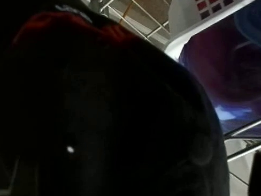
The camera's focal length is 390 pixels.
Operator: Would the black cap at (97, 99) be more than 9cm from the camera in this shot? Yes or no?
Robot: yes
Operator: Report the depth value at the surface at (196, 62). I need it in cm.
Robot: 50.9
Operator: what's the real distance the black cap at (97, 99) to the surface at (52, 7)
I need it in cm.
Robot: 9.1
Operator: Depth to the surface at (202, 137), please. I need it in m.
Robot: 0.186
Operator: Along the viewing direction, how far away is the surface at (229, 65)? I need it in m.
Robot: 0.506
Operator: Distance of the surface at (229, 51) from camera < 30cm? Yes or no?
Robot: no
